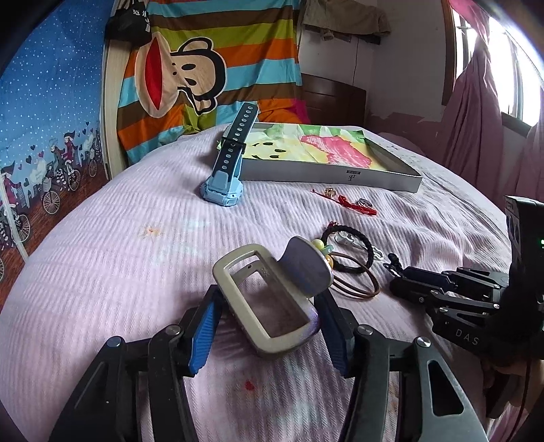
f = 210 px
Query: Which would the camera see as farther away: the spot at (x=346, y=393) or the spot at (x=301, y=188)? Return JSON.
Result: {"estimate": "spot at (x=301, y=188)"}
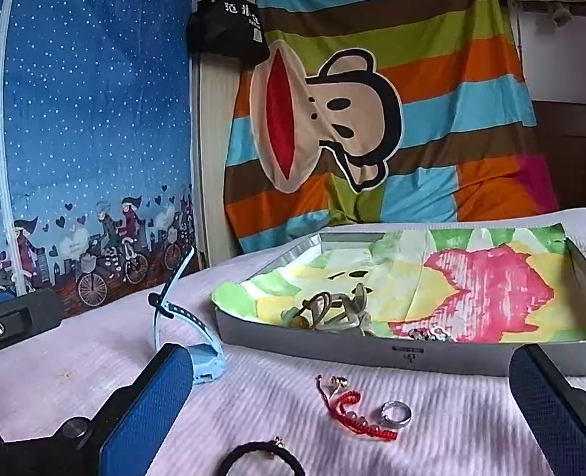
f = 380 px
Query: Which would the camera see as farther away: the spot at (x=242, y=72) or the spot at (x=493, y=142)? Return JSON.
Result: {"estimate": "spot at (x=242, y=72)"}
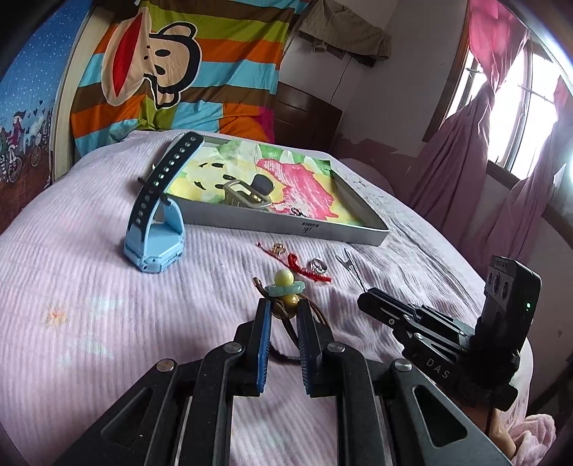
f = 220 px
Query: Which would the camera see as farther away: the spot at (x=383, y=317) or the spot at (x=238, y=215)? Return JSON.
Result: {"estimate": "spot at (x=238, y=215)"}
